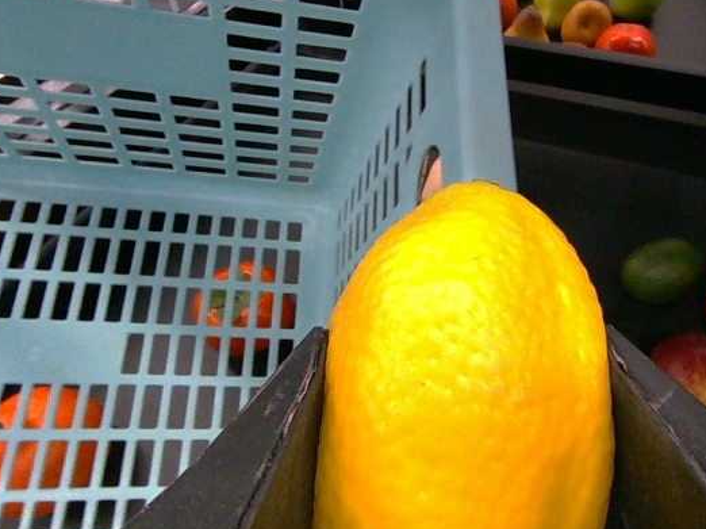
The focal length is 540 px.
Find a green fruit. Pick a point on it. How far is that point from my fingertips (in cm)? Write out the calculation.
Where the fingertips would meet: pixel (455, 348), depth ≈ 10.0 cm
Green fruit: pixel (663, 268), depth ≈ 48.3 cm
Ahead = object depth - fingertip depth = 48.3 - 10.0 = 38.3 cm
Right of the fingertips ≈ 21.8 cm
Down from the fingertips ≈ 1.5 cm
Total distance = √(ahead² + right² + down²) = √(38.3² + 21.8² + 1.5²) = 44.1 cm
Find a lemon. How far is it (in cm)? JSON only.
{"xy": [467, 398], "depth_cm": 7.3}
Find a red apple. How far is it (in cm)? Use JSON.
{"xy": [703, 375], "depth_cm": 39.1}
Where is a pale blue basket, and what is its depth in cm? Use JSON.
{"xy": [387, 6], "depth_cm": 21.3}
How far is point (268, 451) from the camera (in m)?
0.07
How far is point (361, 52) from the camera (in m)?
0.23
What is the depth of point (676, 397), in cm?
7.5
